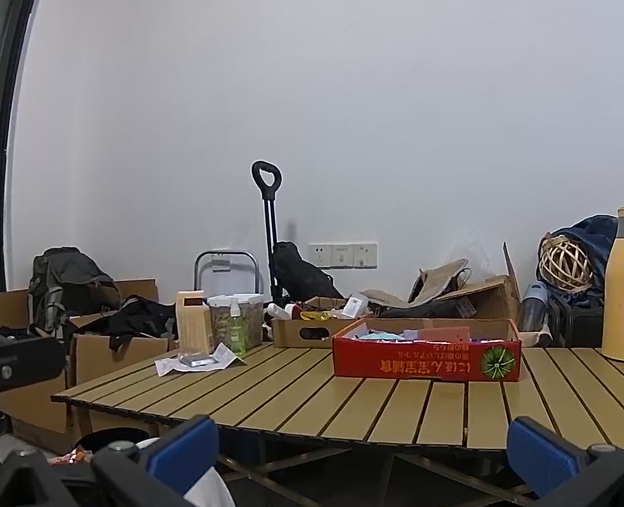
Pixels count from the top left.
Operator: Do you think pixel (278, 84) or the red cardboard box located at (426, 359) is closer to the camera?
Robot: the red cardboard box located at (426, 359)
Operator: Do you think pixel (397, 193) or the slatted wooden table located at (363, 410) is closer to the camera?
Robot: the slatted wooden table located at (363, 410)
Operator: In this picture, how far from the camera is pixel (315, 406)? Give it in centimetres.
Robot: roughly 62.6cm
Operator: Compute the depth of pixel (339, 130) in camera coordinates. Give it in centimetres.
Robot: roughly 164.5cm
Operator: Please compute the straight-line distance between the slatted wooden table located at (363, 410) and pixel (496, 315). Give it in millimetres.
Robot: roughly 644mm
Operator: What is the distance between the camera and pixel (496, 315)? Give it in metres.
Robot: roughly 1.088m
